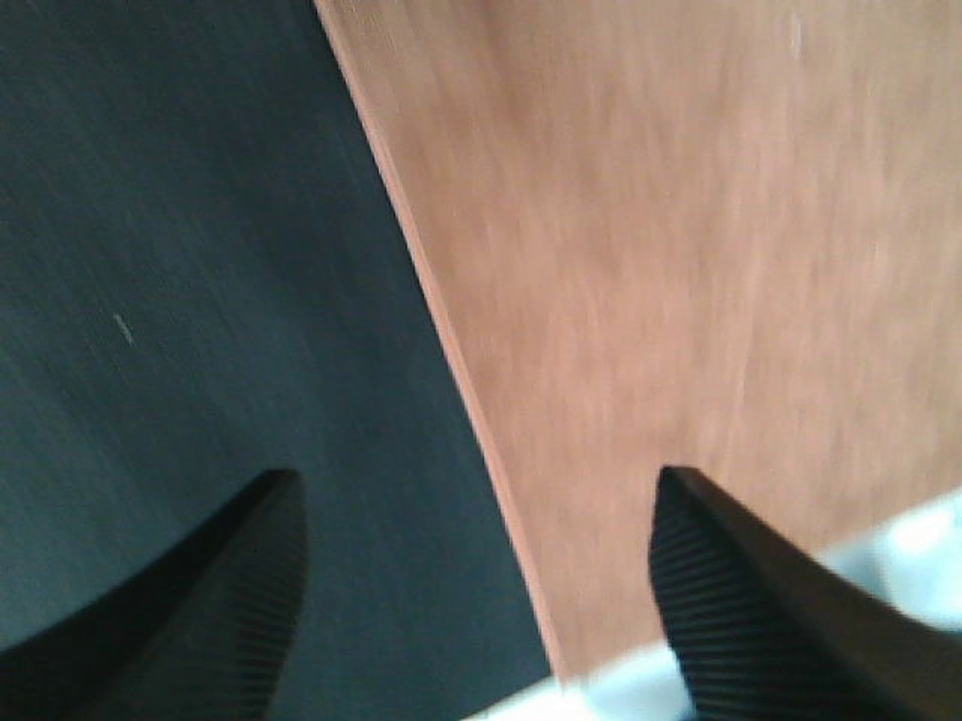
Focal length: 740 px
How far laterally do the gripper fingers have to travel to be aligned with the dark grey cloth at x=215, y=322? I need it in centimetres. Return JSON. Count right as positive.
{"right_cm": -8.0}
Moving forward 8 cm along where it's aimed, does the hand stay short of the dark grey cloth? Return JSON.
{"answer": true}
